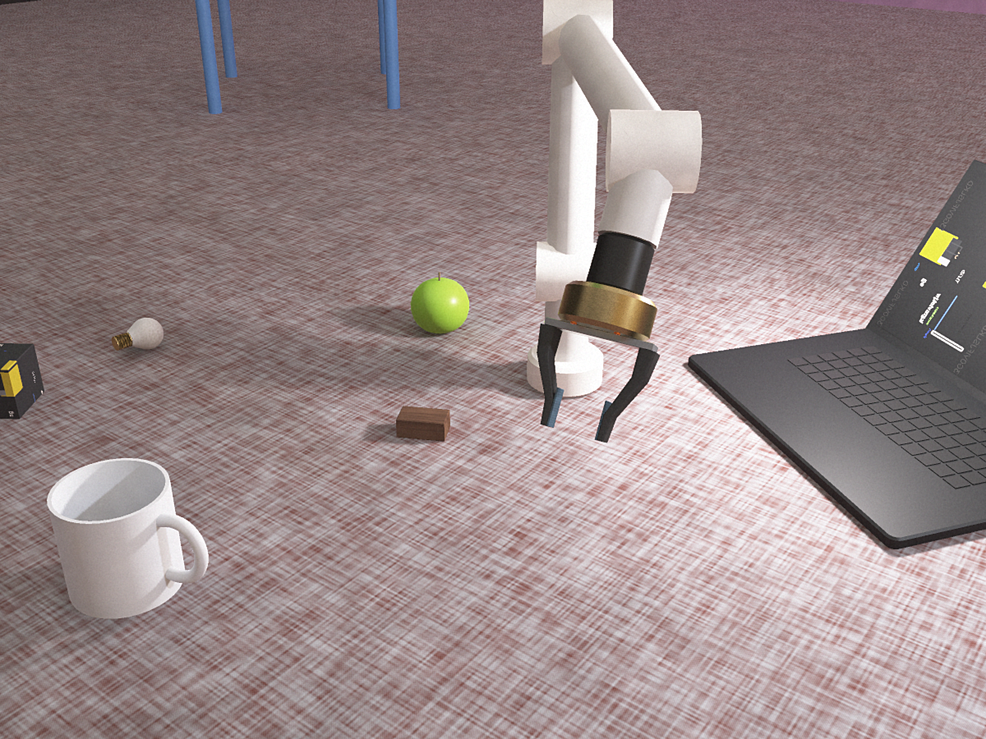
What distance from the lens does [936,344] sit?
109.9 centimetres

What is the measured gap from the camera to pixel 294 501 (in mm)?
891

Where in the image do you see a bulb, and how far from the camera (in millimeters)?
(140, 335), 1134 millimeters

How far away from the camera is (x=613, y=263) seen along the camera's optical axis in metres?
0.75

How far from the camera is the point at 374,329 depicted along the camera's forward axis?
120.7 cm

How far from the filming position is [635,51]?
2840 mm

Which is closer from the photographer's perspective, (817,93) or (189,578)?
(189,578)

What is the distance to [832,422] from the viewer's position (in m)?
0.99

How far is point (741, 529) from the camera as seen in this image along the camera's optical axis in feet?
2.81

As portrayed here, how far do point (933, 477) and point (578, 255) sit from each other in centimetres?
38.6

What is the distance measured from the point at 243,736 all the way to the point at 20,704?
0.516ft

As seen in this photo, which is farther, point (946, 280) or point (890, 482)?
point (946, 280)

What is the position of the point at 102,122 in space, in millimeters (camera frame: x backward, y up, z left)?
(-2089, 507, 802)

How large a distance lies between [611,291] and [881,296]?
0.70 meters

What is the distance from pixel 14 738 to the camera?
65.4cm

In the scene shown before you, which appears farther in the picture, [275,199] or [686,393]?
[275,199]

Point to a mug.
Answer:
(125, 547)

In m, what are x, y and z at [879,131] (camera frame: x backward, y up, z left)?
(-2.053, 0.480, -0.780)

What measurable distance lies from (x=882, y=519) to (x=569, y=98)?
0.48 m
